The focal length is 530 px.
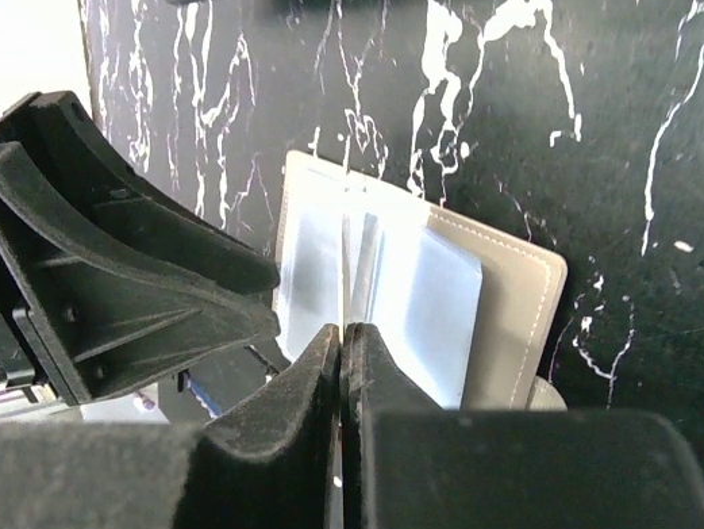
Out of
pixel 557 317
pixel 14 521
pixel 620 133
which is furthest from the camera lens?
pixel 557 317

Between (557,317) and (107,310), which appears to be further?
(107,310)

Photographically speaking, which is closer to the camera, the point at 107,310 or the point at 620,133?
the point at 620,133

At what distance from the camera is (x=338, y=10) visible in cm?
23.5

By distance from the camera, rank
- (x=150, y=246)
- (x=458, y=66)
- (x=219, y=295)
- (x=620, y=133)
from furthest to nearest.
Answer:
1. (x=150, y=246)
2. (x=219, y=295)
3. (x=458, y=66)
4. (x=620, y=133)

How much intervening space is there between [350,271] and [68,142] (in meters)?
0.124

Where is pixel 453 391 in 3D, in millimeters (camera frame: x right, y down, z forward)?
(37, 46, 191)

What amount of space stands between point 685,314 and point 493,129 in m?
0.083

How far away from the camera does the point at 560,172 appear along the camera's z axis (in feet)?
0.530

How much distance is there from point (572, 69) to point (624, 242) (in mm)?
54

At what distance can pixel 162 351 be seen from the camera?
0.219 metres

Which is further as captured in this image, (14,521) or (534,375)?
(534,375)

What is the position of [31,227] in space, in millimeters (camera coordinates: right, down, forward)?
(-100, -11, 169)

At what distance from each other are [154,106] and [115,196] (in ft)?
0.700

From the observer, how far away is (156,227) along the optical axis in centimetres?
23.6

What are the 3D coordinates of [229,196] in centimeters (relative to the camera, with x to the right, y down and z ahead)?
(-7.6, -4.2, 33.2)

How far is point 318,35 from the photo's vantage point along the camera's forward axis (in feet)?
0.812

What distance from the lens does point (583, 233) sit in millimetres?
157

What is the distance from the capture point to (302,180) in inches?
10.31

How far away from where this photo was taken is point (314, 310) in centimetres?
25.7

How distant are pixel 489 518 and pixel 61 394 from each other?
0.701 ft

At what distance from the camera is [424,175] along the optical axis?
0.205 m

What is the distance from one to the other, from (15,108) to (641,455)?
231 millimetres
